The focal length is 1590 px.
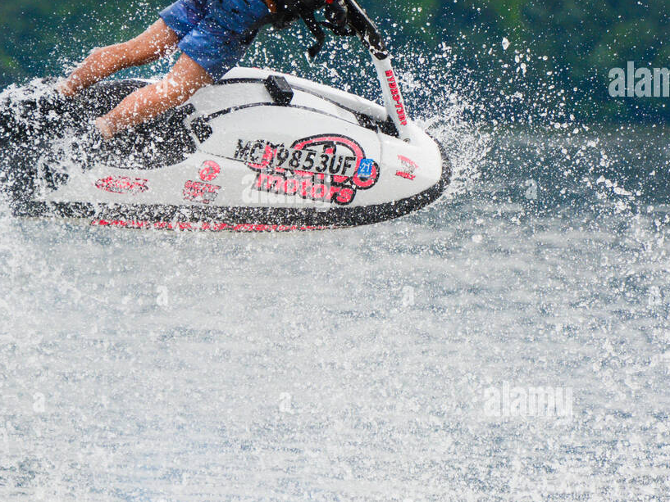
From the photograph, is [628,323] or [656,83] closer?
[628,323]

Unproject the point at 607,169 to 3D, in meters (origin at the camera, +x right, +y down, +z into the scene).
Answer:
(4.43, -1.34, 26.07)

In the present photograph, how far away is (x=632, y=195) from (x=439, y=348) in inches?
416

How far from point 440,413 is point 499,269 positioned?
561 cm

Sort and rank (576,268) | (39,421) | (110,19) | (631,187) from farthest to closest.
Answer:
(110,19) → (631,187) → (576,268) → (39,421)

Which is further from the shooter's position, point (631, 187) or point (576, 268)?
point (631, 187)

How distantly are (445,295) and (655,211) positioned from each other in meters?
6.88

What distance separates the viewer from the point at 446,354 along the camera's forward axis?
1323 cm

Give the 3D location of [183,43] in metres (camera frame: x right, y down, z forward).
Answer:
(-0.90, -1.23, 9.37)

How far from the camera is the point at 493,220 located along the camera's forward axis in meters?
20.3

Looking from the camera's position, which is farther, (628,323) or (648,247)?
(648,247)

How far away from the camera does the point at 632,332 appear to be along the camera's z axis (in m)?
14.3

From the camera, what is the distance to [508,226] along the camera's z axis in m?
19.9

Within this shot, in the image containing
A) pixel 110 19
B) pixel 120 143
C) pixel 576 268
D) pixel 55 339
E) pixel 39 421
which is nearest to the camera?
pixel 120 143

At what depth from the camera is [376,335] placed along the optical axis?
548 inches

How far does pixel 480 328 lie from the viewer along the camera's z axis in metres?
14.2

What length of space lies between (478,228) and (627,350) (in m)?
6.48

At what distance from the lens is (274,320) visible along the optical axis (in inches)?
562

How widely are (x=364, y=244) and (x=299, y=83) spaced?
884 centimetres

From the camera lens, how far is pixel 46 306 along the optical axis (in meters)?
15.0

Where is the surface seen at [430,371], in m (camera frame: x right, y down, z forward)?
(0.76, 0.96, 12.68)

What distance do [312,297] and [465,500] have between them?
19.5 feet

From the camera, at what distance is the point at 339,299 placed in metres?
15.5
